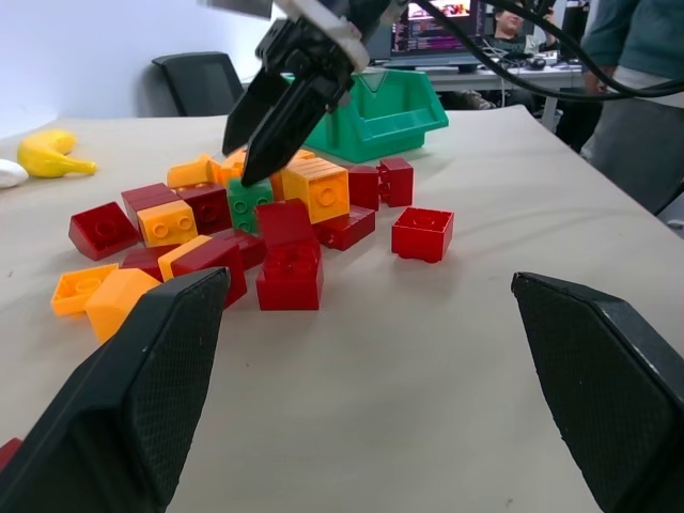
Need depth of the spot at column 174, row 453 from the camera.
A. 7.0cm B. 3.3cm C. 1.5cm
A
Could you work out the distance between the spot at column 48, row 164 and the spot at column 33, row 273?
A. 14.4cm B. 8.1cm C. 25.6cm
C
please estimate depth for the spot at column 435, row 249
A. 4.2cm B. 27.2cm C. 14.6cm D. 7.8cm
B
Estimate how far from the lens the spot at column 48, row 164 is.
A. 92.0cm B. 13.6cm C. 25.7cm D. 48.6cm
D
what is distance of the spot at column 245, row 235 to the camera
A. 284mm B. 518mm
A
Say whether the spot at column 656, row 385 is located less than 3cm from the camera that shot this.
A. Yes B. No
B
